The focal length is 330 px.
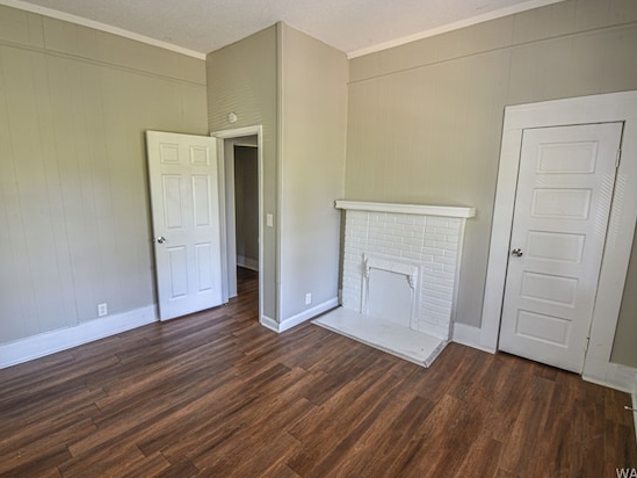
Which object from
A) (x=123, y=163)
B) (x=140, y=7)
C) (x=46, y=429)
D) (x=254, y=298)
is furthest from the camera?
(x=254, y=298)

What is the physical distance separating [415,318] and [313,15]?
2913mm

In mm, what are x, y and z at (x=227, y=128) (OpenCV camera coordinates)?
(-976, -1188, 3525)

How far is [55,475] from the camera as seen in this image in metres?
1.67

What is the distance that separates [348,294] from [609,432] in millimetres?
2349

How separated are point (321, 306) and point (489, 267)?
176 centimetres

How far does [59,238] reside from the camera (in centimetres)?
278

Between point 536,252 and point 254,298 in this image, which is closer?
point 536,252

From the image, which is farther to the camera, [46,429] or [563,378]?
[563,378]

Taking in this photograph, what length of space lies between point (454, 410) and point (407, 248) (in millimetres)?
1520

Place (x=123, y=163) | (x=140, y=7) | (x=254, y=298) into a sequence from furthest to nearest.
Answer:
1. (x=254, y=298)
2. (x=123, y=163)
3. (x=140, y=7)

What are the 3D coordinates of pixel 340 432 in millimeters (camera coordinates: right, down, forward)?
(132, 1197, 2068)

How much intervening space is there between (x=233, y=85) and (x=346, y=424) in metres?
3.19

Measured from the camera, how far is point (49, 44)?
2.57 meters

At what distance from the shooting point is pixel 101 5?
2511 millimetres

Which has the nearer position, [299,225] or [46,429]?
[46,429]

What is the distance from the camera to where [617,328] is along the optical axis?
2.58 m

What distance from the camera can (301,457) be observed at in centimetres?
187

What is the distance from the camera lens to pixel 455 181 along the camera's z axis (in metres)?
3.12

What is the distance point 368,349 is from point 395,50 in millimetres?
2873

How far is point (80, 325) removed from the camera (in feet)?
9.80

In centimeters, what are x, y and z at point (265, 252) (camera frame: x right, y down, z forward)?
(-56, 14, 343)

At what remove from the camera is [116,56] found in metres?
2.95
